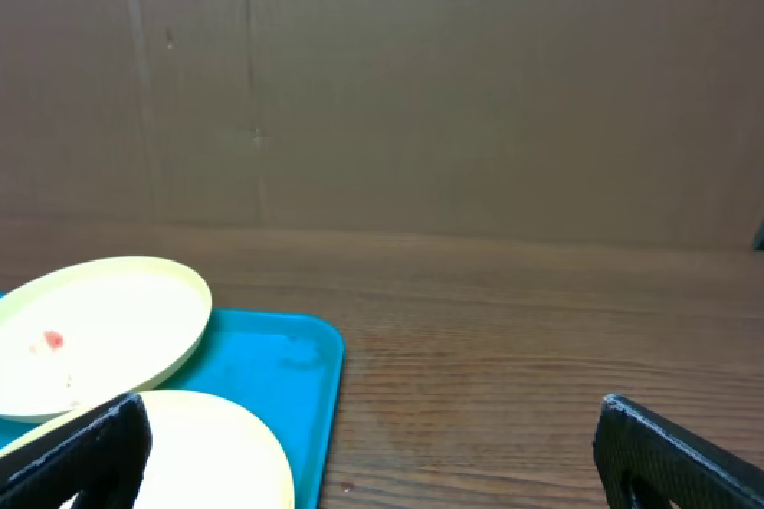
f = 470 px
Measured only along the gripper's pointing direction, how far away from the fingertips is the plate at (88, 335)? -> About 10.0 inches, forward only.
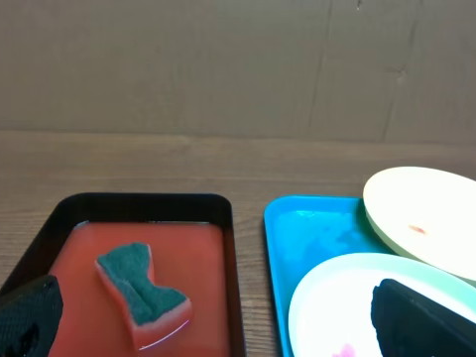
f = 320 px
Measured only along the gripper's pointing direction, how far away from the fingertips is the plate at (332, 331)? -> About 4.3 inches, forward only.
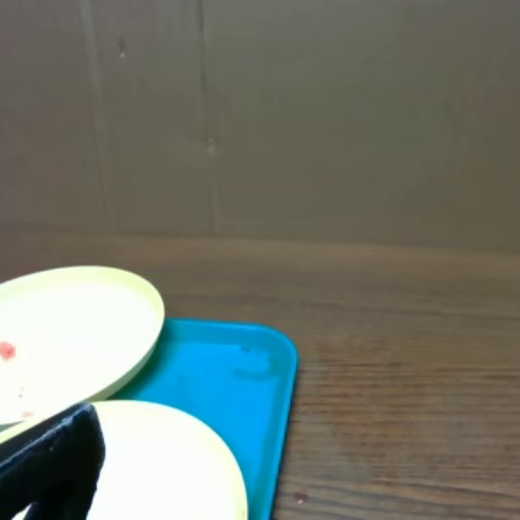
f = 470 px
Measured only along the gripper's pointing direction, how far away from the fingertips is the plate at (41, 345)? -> About 10.0 inches, forward only.
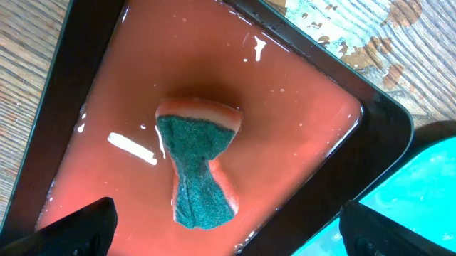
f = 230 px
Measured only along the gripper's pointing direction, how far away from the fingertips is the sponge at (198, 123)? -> About 2.1 inches, forward only.
